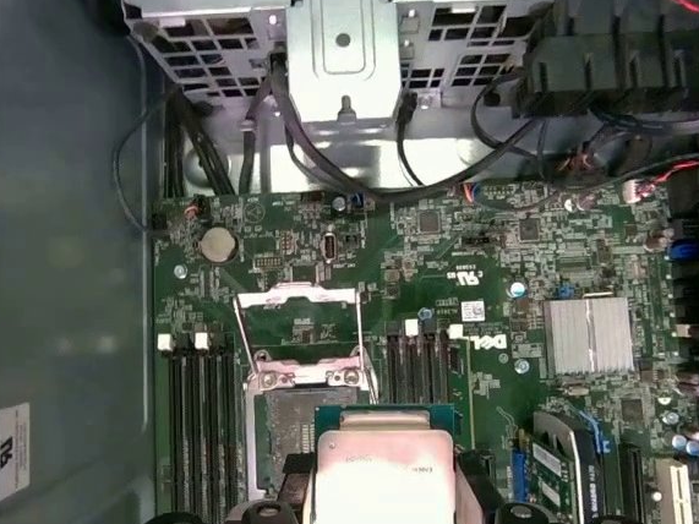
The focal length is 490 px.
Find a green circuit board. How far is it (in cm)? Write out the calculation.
Pixel: (444, 262)
Edge pixels: (159, 356), (676, 350)
Apparent span = sqrt((676 - 159)**2 + (356 - 350)**2) = 517 px
True span ~ 29.4 cm
Distance = focal length * true span / apparent span = 490 * 29.4 / 517 = 27.9 cm
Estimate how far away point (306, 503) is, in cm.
12.3
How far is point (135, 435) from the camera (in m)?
0.257
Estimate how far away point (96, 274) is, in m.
0.228
